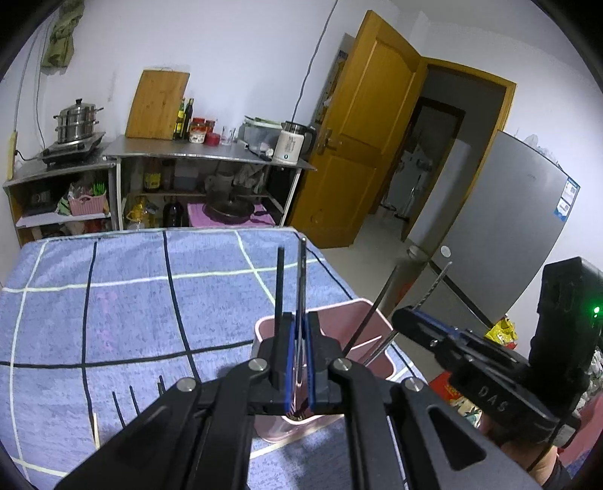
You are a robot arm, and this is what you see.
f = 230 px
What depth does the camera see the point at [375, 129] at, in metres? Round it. roughly 1.46 m
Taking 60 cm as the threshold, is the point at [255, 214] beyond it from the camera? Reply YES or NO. YES
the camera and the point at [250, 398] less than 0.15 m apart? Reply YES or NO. YES
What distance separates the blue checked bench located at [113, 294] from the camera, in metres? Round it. roughly 0.29 m
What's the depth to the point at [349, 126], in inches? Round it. roughly 53 in
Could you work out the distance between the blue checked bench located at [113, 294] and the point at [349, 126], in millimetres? roughly 1560 mm
